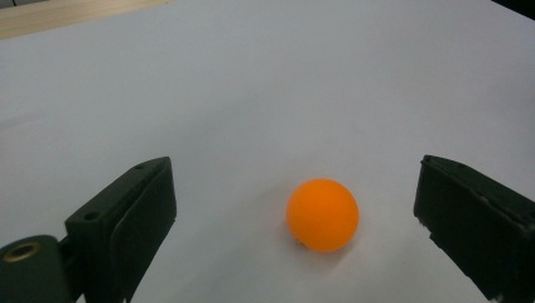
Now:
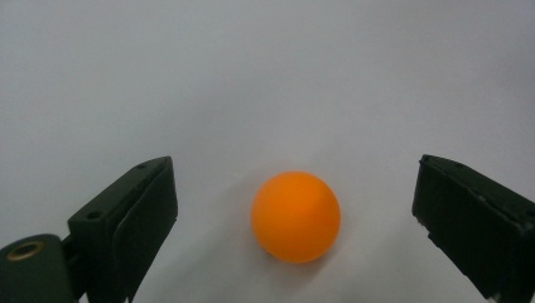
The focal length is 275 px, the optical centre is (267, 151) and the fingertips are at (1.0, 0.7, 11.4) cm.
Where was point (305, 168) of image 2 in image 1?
[327, 176]
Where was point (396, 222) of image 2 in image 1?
[406, 223]
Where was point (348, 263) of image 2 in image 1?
[365, 255]
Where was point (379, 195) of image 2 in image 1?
[390, 200]
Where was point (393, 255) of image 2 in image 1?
[402, 251]
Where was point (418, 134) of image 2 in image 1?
[425, 149]
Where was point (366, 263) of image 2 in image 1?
[379, 256]
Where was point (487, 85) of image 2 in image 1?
[488, 108]
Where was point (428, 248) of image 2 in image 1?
[432, 248]
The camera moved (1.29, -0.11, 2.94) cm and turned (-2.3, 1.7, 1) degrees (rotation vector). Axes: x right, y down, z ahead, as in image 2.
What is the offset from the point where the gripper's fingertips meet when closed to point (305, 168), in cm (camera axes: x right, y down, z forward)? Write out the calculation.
In image 1: (327, 176)
Lens distortion: small, but the parallax is too slight for a reliable depth
Estimated depth ≈ 16.3 cm
Right of the camera = (x − centre x) × depth / focal length = (305 − 267) × 16.3 / 275 = 2.3 cm
Down from the camera = (y − centre y) × depth / focal length = (168 − 151) × 16.3 / 275 = 1.0 cm
Offset = (right, down, depth) − fingertips = (2.3, 1.0, 16.3) − (1.0, 0.7, 11.4) = (1.3, 0.3, 4.9) cm
Between the fingers? no
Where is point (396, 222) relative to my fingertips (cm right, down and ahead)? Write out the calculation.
In image 1: (406, 223)
Lens distortion: small
Corrected for the turn = (406, 223) rotated by (2.3, -1.7, -1) degrees = (396, 208)
Disparity in y = 208 − 222 = -14 px
Pixels from centre = 208 − 151 = 57 px
Depth = (focal length × move down − pixels from centre × move ahead) / disparity = (275 × (-0.11) − 57 × 2.94) / (-14) = (-30.25 − 167.58) / (-14) = -197.83 / (-14) = 14.1 cm
Right of the camera = (x − centre x) × depth / focal length = (396 − 267) × 14.1 / 275 = 6.6 cm
Down from the camera = (y − centre y) × depth / focal length = (222 − 151) × 14.1 / 275 = 3.6 cm
Offset = (right, down, depth) − fingertips = (6.6, 3.6, 14.1) − (1.0, 0.7, 11.4) = (5.6, 2.9, 2.7) cm
Between the fingers? no
